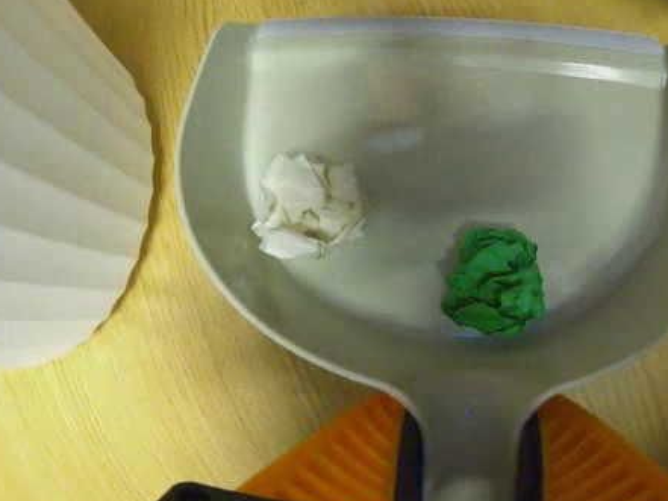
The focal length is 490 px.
[request] Let me check the distance from the surface at 459,65 to the green crumpled paper ball at 494,282. (in cm)
[reply] 9 cm
[request] How far does the surface at 508,91 lie from the point of view of this shot, in cm?
[reply] 15 cm
[request] What is the range offset of the green crumpled paper ball at 494,282 behind the surface at 330,444, in cm?
[reply] 3 cm
[request] Does the gap between the lens and the dustpan at 465,96 exceed 10 cm? Reply YES or NO.
[reply] YES
[request] How far is the white crumpled paper ball at 309,202 from where the picture was taken, in cm?
[reply] 16 cm
[request] How far does the camera sit from the surface at 330,23, in cm?
[reply] 16 cm
[request] What distance separates the surface at 650,250 from the camera, in cm?
[reply] 14 cm
[request] Quick check: how far is the surface at 115,248 from the dustpan at 465,96, in cm?
[reply] 14 cm
